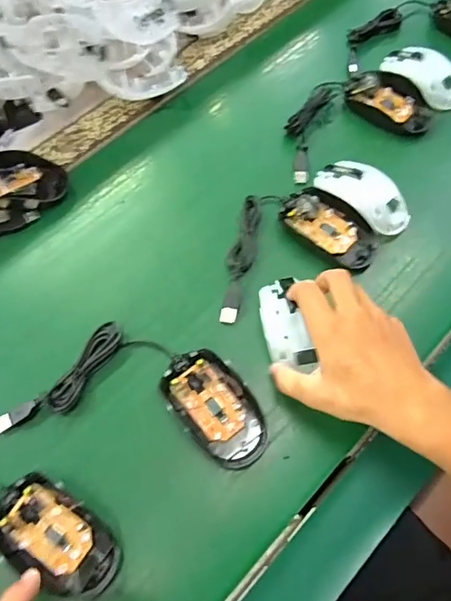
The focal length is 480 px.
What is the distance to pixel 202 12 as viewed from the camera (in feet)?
1.98

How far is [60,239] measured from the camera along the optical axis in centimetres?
49.3

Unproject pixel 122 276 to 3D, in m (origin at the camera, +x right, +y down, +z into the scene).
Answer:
(-0.100, -0.023, 0.476)

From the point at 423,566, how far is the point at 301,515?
0.844 feet

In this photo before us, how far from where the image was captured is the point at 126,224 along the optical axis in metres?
0.50

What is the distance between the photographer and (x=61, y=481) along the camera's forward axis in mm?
385

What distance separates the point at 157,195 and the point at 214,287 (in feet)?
0.42

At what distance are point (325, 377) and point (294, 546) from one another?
0.13 m

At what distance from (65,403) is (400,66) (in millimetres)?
519

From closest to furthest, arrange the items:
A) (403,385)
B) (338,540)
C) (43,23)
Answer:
1. (403,385)
2. (338,540)
3. (43,23)

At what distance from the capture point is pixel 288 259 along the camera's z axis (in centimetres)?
47.1

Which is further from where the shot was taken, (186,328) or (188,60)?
(188,60)

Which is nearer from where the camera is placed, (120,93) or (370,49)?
(120,93)

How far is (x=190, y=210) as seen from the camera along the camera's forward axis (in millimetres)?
517

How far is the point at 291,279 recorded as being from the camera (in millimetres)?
457

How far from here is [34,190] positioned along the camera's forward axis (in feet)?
1.67

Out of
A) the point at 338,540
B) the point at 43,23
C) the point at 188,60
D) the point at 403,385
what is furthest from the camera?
the point at 188,60

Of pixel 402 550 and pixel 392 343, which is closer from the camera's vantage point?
pixel 392 343

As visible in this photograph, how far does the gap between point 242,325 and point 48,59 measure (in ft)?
1.21

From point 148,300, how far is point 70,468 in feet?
0.53

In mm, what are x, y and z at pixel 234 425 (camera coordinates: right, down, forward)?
(7, 103, 397)

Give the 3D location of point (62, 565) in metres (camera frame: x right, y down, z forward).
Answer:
(-0.120, 0.195, 0.356)

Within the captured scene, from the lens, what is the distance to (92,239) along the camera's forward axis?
493 millimetres
